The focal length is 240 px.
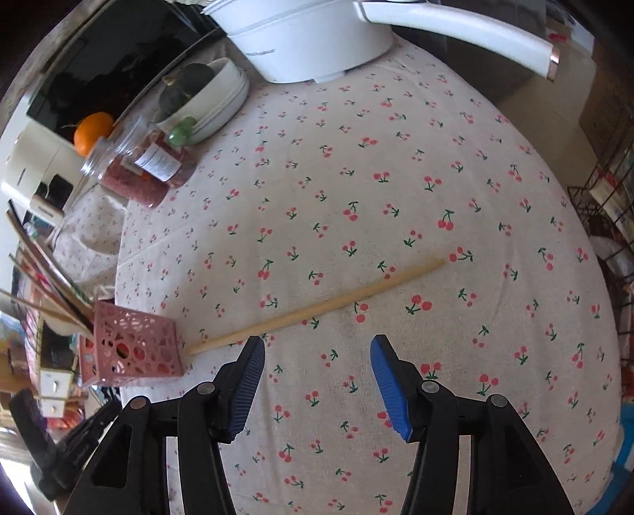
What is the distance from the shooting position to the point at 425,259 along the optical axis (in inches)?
6.20

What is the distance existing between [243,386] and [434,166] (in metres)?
0.202

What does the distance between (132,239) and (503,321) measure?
0.479 m

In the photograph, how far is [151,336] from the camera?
0.195 meters

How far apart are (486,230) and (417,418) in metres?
0.143

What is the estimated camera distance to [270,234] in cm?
21.1

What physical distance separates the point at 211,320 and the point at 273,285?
7.5cm

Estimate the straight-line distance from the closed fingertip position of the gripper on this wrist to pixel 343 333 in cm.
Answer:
4.0

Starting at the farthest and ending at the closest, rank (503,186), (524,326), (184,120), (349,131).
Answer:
(184,120) > (349,131) > (503,186) > (524,326)

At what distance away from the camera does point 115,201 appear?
1.305 feet

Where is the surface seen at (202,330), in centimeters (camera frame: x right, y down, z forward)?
(-11.2, 5.0, 21.4)

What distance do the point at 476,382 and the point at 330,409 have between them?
10.2cm

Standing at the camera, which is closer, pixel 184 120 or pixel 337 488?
pixel 337 488

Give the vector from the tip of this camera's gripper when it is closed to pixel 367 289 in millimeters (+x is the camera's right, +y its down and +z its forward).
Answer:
(32, -29, 39)

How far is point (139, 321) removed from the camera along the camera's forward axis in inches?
7.40

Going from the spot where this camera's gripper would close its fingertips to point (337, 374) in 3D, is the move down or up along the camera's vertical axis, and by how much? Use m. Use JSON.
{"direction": "down", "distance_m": 0.030}

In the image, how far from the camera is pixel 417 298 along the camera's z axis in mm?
154

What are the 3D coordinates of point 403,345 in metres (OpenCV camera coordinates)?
(0.055, 0.043, 0.149)

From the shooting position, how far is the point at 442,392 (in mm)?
71

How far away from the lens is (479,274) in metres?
0.140

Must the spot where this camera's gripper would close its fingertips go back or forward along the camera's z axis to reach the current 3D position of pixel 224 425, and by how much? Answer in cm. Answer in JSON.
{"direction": "back", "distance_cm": 6.6}

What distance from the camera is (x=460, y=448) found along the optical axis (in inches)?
4.43

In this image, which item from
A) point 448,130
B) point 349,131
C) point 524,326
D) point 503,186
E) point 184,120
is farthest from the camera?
point 184,120

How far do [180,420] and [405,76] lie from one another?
1.157 ft

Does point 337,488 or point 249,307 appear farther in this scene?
point 249,307

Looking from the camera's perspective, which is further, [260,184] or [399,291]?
[260,184]

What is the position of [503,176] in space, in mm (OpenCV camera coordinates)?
(151, -84, 145)
